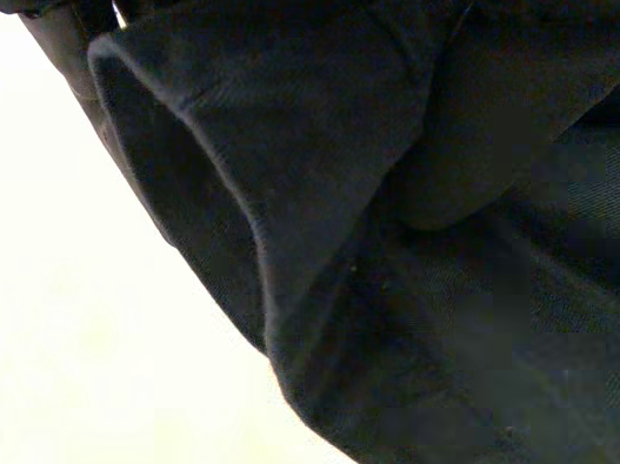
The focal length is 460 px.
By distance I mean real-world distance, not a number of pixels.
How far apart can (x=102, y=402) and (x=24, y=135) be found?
0.315m

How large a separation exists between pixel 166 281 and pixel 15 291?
6.26 inches

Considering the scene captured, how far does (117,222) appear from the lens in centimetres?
53.5

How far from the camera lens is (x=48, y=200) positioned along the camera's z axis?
0.519 meters

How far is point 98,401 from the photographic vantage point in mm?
503

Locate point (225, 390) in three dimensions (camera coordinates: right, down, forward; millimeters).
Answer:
(-101, 189, 543)

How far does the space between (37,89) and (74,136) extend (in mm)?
68

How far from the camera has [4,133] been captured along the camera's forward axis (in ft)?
1.697

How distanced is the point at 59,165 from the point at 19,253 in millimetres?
109

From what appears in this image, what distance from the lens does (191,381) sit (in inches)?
21.01

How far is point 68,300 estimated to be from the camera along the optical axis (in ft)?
1.673

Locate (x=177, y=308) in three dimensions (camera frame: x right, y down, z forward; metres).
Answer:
(-0.157, 0.090, 0.541)

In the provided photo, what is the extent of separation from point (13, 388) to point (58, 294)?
107mm

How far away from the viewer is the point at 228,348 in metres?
0.551

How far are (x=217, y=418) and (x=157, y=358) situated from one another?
100mm

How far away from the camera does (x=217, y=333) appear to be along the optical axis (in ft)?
1.802

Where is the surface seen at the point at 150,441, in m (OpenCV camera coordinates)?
(-0.181, 0.237, 0.512)

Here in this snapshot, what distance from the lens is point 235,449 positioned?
1.766 ft
